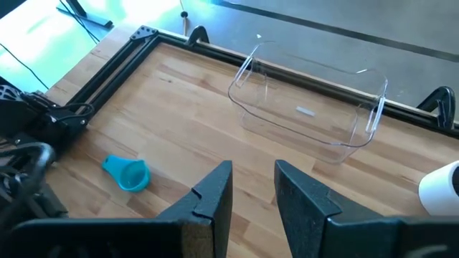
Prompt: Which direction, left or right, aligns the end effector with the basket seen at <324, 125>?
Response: Right!

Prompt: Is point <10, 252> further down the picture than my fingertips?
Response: Yes.

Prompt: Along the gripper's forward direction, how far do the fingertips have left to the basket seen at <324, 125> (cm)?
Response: 36.6 cm in the pointing direction.

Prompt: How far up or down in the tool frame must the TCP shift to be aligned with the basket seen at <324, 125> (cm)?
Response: You'd move 10.8 cm down.

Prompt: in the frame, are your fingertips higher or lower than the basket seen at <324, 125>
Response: The fingertips are lower in the frame.

